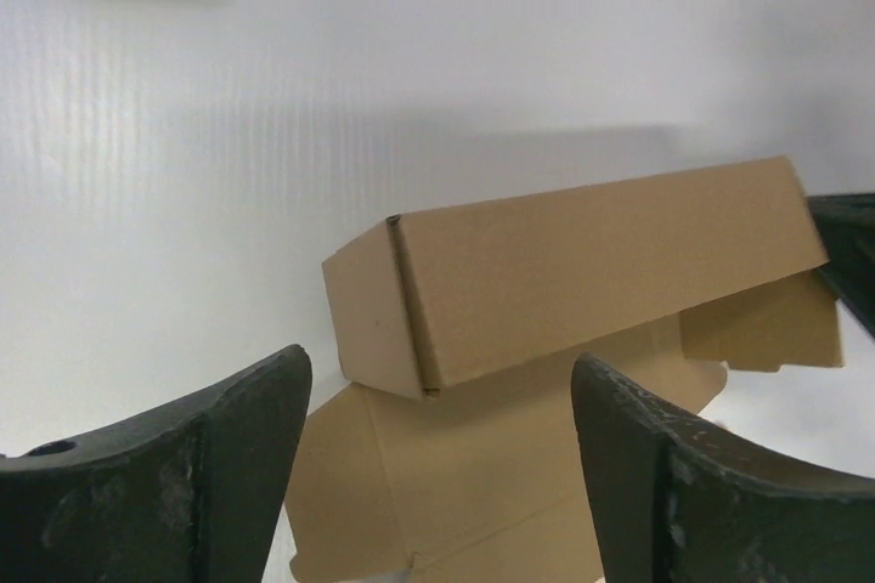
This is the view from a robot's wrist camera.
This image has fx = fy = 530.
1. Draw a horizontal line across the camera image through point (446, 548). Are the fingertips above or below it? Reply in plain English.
The fingertips appear above point (446, 548) in the camera image.
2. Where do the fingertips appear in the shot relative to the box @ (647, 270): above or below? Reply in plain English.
The fingertips appear below the box @ (647, 270) in the shot.
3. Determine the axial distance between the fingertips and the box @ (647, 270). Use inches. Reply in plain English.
The axial distance from the jaws to the box @ (647, 270) is 1.5 inches.
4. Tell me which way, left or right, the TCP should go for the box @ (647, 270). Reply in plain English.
Measured against the claw, the box @ (647, 270) lies right.
